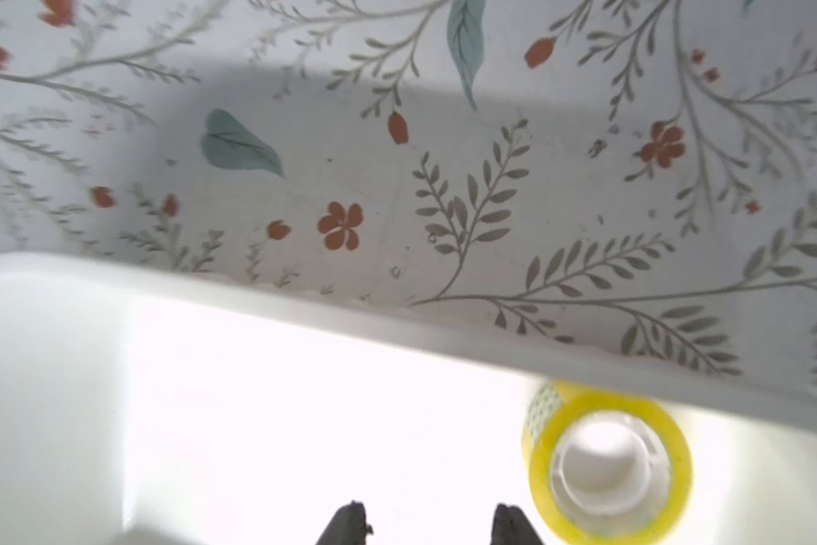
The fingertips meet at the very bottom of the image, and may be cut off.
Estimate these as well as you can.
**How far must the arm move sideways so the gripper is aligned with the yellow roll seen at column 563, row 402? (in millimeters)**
38 millimetres right

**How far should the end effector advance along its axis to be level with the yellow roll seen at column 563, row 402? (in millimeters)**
Roughly 36 millimetres

